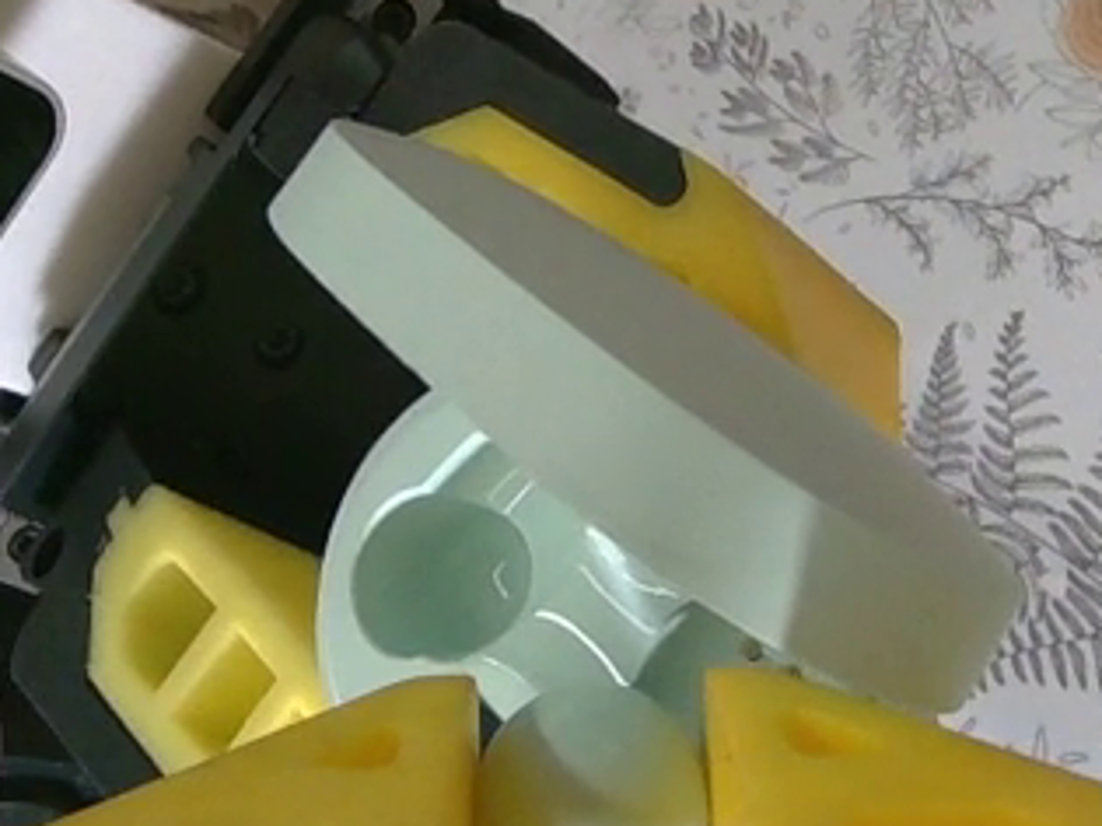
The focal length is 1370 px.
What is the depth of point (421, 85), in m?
0.15
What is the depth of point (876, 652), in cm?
9.4
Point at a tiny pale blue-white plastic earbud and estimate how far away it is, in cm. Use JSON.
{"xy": [592, 778], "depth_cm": 8.3}
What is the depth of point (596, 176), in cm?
14.3
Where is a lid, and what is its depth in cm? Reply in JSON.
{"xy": [624, 393], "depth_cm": 8.7}
